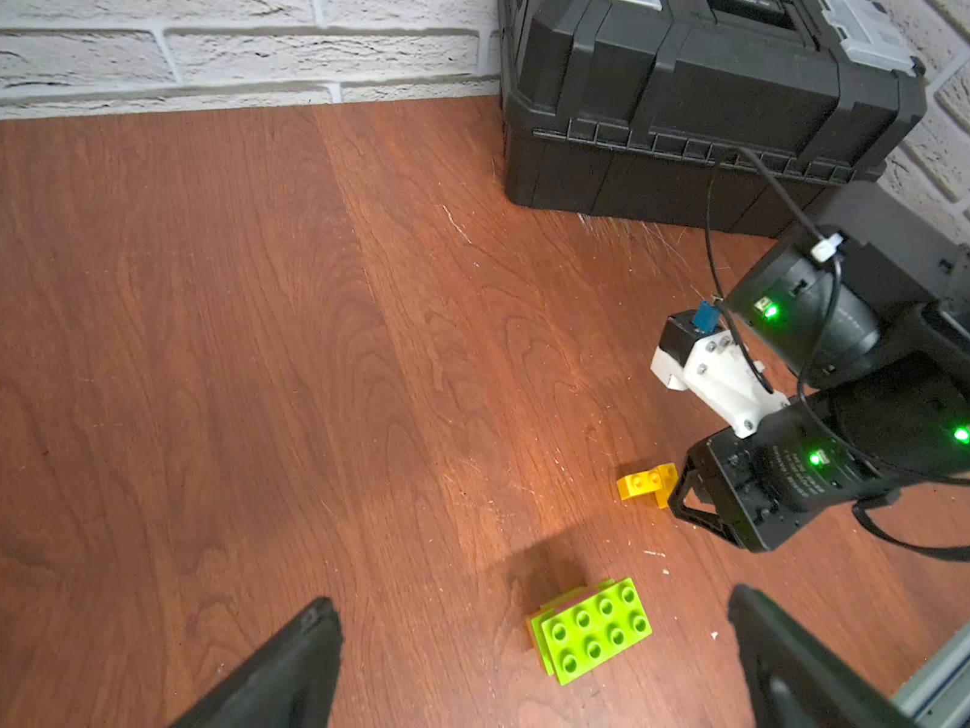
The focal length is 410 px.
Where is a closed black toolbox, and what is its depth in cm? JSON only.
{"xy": [693, 94], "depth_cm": 36.3}
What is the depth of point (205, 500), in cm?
29.0
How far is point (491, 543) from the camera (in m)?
0.317
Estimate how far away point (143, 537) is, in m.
0.274
